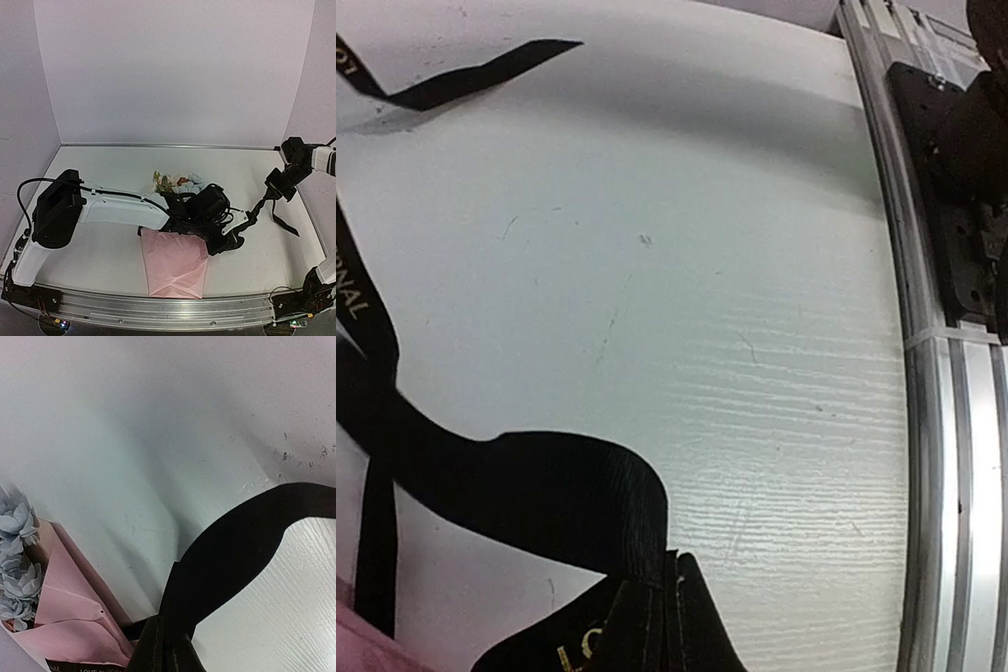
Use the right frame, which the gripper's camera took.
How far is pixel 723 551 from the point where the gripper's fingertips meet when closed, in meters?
0.085

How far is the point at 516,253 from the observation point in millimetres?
201

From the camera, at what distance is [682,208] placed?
222mm

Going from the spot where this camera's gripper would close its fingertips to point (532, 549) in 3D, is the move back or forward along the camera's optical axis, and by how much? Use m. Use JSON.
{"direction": "forward", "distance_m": 0.065}

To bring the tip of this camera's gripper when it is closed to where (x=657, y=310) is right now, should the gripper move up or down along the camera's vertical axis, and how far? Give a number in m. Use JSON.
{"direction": "up", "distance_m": 0.061}

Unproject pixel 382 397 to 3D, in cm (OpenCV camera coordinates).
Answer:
(-11.8, 2.5, 16.9)

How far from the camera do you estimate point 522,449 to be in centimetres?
17.2

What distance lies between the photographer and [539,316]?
19.2 centimetres

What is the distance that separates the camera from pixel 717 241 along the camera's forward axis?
218mm

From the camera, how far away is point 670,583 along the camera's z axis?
0.080m

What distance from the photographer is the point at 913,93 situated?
10.36 inches

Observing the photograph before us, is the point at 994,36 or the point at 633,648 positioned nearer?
the point at 633,648

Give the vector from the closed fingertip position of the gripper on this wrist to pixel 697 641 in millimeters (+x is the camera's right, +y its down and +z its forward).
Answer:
(4, -5, -34)

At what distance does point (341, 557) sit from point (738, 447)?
0.168 m

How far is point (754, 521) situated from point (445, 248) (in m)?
0.176

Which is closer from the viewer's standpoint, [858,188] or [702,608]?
[702,608]

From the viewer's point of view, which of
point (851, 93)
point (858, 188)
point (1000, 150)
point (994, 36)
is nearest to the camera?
point (994, 36)

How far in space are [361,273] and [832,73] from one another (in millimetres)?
314

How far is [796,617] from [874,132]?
27.5cm

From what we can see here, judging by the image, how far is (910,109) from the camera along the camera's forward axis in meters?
0.255

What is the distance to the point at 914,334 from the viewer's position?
0.215 meters

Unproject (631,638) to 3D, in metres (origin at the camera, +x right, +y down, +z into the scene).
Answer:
(-0.006, 0.046, 0.062)

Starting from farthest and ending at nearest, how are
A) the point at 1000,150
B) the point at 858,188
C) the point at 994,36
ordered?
the point at 858,188 → the point at 1000,150 → the point at 994,36

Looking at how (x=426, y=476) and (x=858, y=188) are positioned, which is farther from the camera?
(x=858, y=188)

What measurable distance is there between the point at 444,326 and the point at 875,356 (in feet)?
0.634

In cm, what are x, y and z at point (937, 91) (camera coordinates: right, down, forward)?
(18.8, -17.2, 27.1)

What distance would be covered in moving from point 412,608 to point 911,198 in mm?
311
